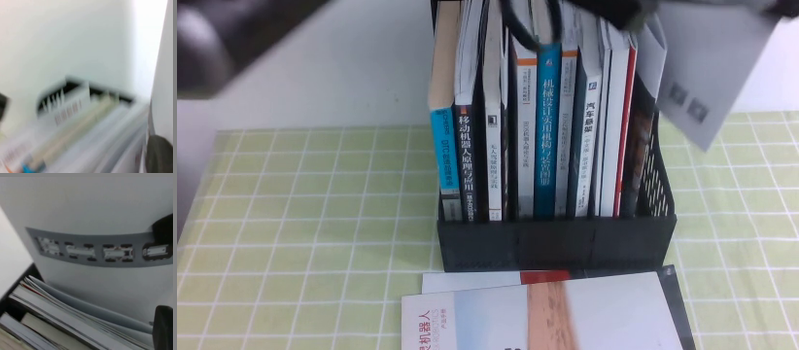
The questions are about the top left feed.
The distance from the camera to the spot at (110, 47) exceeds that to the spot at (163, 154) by 374 millimetres.
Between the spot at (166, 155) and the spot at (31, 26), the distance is 339 millimetres.
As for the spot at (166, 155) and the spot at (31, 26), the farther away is the spot at (31, 26).
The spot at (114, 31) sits 453 millimetres from the camera.
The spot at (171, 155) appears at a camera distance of 91 millimetres.
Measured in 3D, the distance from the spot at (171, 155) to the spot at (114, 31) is 390 millimetres.
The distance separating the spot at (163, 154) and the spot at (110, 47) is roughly 391 millimetres.
